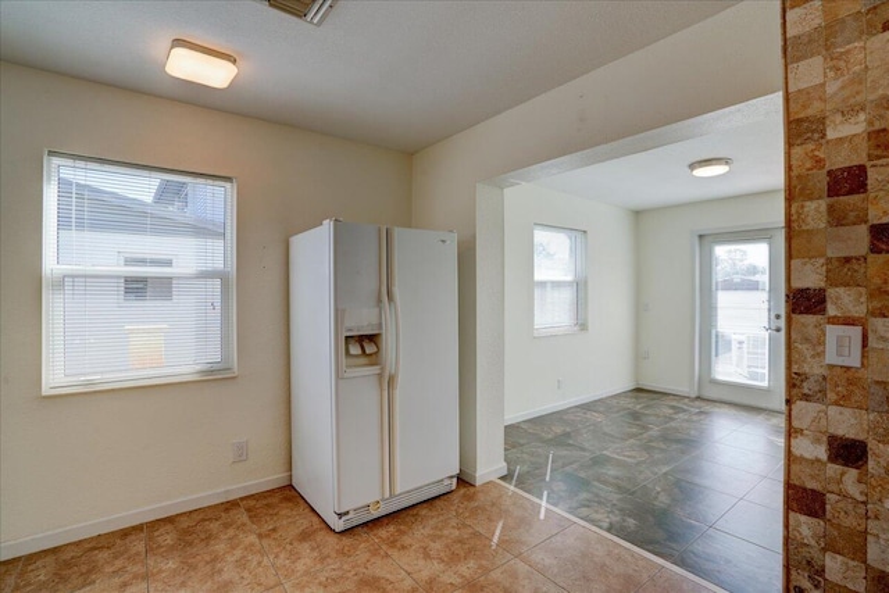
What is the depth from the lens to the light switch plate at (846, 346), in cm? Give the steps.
Edges: (843, 325), (843, 366)
Actual size across the line of sight: about 12.0 cm
Apparent size = 366 - 325 = 41 px
Focal length: about 410 px
Distance from the camera = focal length * actual size / apparent size = 410 * 12.0 / 41 = 120.0 cm
